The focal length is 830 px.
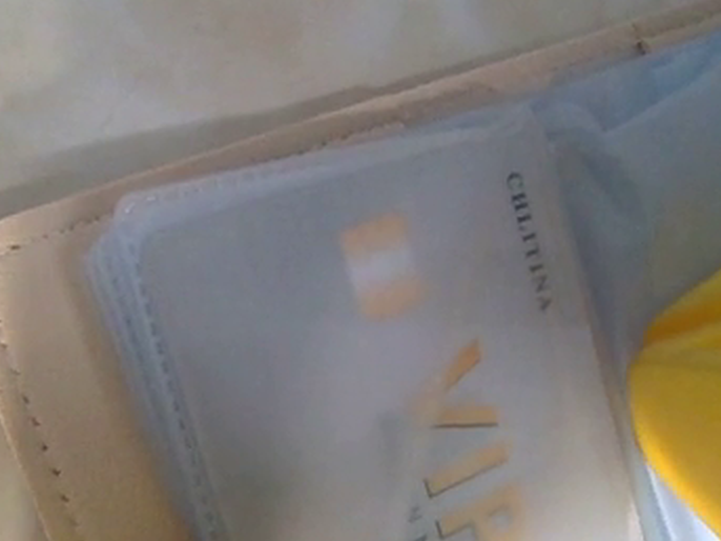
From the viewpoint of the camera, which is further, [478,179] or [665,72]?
[665,72]

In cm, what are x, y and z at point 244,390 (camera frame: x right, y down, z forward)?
(-1.3, 1.3, 9.0)

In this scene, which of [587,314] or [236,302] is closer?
[236,302]

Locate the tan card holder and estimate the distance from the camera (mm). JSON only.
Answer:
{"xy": [30, 356], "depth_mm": 91}

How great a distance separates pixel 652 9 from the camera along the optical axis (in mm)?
133

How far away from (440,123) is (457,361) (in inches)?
1.18

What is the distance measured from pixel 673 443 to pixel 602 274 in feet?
0.079

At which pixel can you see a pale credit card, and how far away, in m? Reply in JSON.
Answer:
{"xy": [465, 361], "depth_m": 0.102}

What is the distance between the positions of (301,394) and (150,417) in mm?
17

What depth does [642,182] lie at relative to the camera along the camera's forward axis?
11.9 centimetres

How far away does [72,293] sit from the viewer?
94mm

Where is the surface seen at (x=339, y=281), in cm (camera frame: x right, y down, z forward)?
(-0.3, 0.1, 9.5)

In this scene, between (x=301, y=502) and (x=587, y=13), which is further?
(x=587, y=13)

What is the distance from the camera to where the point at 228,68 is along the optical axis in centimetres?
10.4

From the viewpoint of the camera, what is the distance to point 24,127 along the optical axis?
0.306ft

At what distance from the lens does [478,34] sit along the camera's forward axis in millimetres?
119

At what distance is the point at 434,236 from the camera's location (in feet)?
0.331

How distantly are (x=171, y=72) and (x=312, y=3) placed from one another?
0.071ft

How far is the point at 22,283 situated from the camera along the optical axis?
92 millimetres
